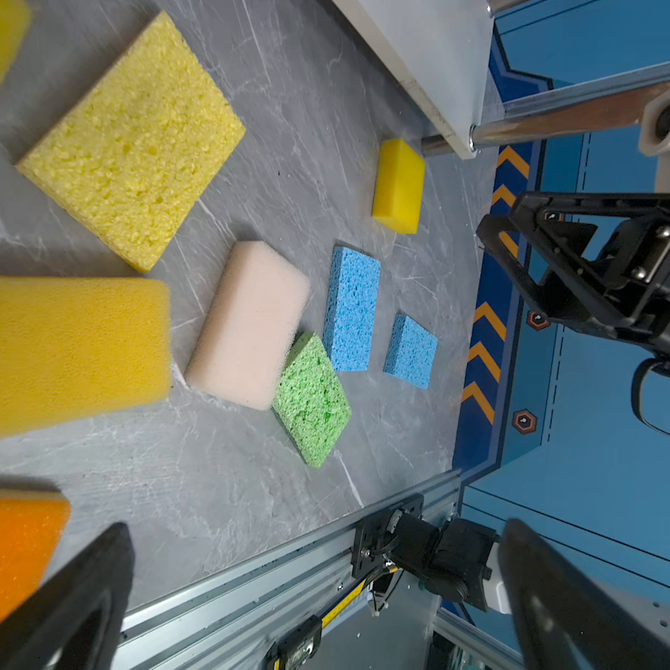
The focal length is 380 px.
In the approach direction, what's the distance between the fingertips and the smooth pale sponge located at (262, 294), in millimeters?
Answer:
207
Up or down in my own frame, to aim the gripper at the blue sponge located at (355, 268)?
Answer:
down
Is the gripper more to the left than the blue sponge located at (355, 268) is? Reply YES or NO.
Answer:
YES.
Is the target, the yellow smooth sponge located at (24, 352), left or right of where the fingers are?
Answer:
left
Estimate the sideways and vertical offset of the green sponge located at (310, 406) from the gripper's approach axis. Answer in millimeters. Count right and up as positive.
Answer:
(-3, -135)
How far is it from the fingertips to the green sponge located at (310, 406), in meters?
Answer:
0.265
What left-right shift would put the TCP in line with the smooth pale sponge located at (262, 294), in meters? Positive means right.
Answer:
-0.039
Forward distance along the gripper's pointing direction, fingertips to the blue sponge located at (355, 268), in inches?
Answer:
12.7
